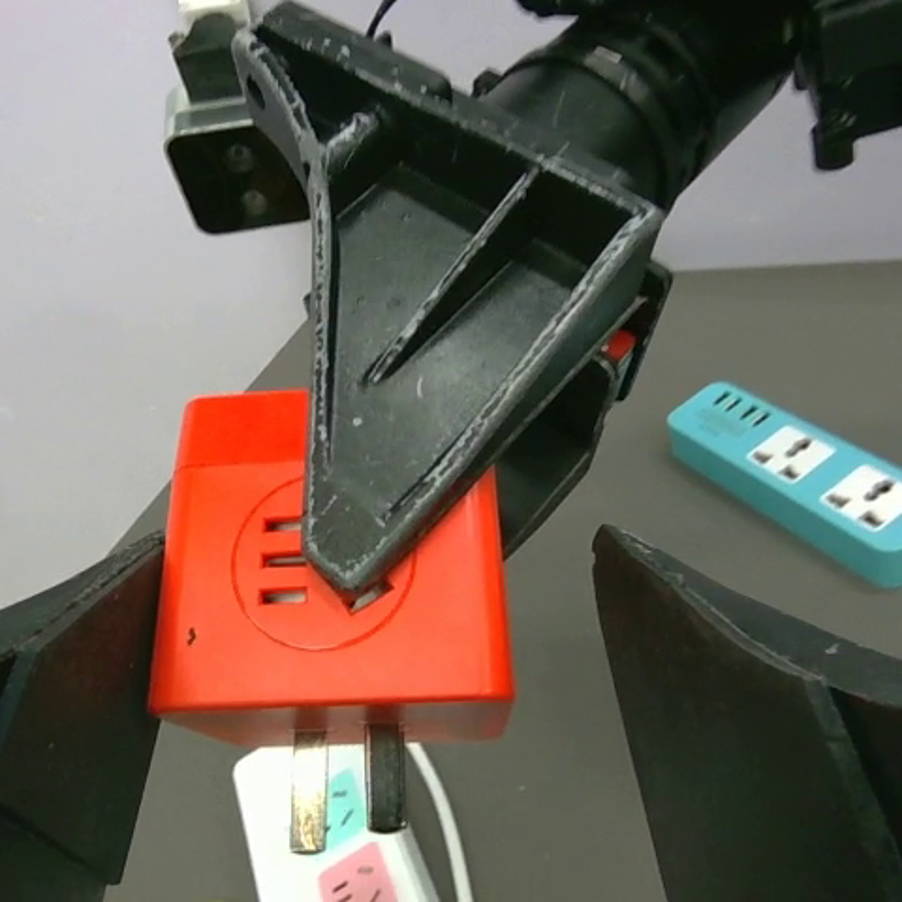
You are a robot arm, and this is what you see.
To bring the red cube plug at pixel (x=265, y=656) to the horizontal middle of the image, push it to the right.
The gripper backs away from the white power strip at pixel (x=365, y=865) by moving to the right.
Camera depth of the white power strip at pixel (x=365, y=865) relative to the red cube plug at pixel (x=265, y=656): farther.
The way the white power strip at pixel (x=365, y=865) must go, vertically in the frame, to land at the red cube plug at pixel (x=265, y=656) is up.
